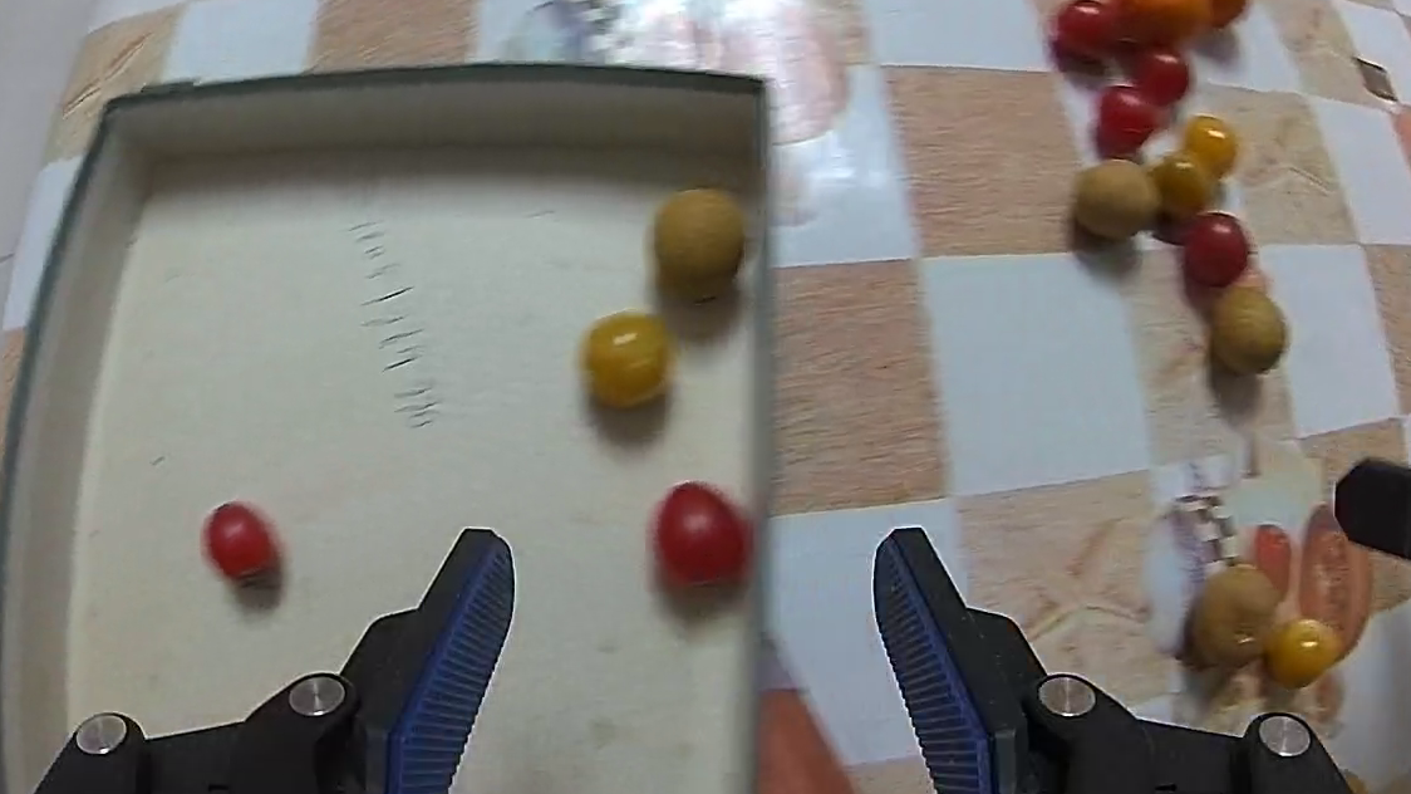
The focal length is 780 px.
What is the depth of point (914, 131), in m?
0.221
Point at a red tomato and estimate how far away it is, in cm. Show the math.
Pixel: (702, 532)
Opposite edges: (701, 483), (701, 588)
Size in the image = 588 - 483 = 105 px
Actual size ≈ 2.4 cm
Distance from the camera = focal length * actual size / size in the image = 780 * 2.4 / 105 = 17.8 cm
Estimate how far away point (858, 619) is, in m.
0.182
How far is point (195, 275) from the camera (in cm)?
20.3
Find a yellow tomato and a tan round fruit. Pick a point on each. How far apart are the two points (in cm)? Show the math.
Yellow tomato: pixel (624, 354), depth ≈ 17.8 cm
Tan round fruit: pixel (698, 243), depth ≈ 18.5 cm
Offset across the image ≈ 3.2 cm
Depth offset = 18.5 - 17.8 = 0.7 cm
Straight-line distance = sqrt(offset across the image^2 + depth offset^2) = sqrt(3.2^2 + 0.7^2) = 3.3 cm
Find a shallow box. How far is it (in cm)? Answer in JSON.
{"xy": [57, 290], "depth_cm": 17.3}
